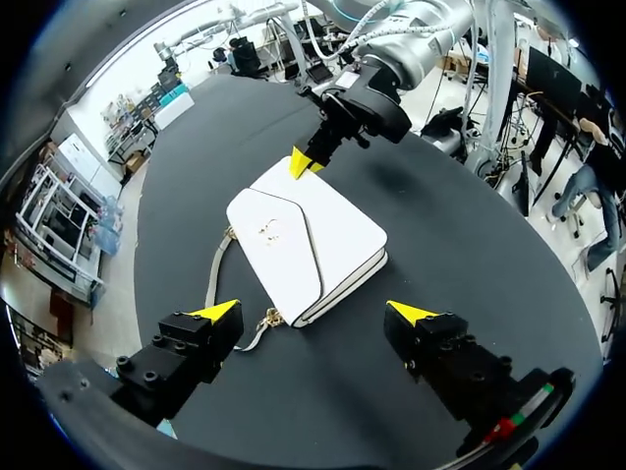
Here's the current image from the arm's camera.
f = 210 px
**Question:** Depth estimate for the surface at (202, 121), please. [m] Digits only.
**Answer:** 0.728

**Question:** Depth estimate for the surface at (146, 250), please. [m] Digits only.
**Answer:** 0.397

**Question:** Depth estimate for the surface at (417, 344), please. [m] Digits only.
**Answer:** 0.072

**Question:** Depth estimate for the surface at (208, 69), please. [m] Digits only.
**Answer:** 3.339

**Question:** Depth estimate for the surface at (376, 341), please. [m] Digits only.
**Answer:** 0.200

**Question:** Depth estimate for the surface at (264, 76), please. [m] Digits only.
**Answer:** 3.731

